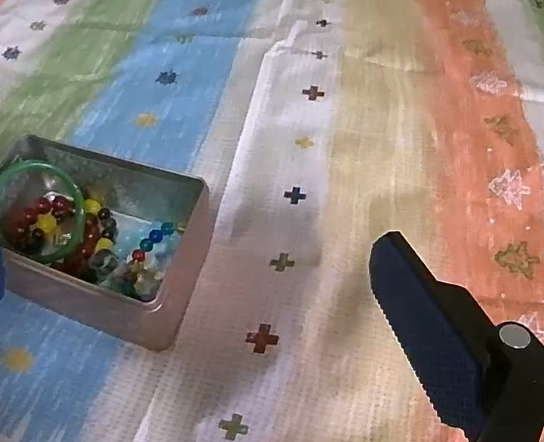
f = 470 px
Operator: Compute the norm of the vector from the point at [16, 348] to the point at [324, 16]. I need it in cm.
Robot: 44.4 cm
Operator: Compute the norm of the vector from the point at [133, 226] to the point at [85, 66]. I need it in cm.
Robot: 20.5 cm
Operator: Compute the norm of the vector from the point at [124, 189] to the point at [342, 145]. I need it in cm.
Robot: 18.2 cm
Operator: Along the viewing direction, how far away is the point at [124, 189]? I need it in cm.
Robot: 30.9 cm
